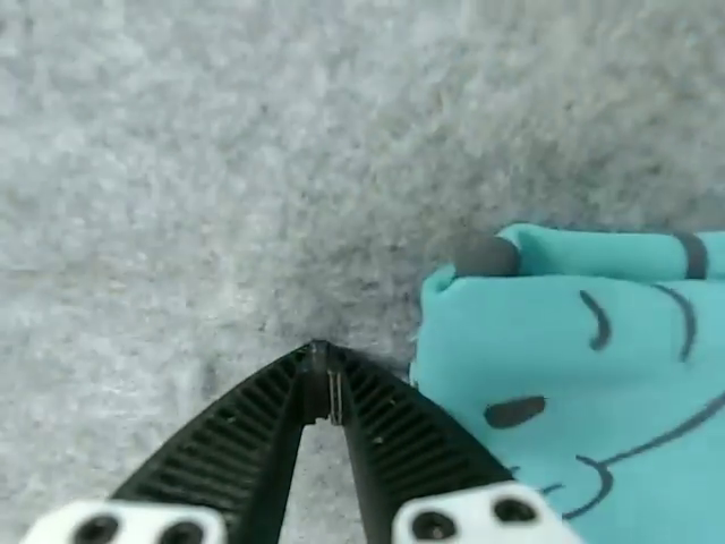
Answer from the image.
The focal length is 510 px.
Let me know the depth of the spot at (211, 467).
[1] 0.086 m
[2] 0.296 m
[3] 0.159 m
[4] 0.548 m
[1] 0.086 m
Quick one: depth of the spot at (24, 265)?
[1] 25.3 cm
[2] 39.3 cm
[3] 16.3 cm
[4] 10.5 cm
[4] 10.5 cm
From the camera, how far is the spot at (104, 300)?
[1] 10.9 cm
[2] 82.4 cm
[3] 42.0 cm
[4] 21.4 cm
[1] 10.9 cm
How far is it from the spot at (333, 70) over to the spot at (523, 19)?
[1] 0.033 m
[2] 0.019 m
[1] 0.033 m
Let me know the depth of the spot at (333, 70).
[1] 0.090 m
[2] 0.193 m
[1] 0.090 m
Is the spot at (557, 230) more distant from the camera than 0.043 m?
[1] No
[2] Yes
[2] Yes
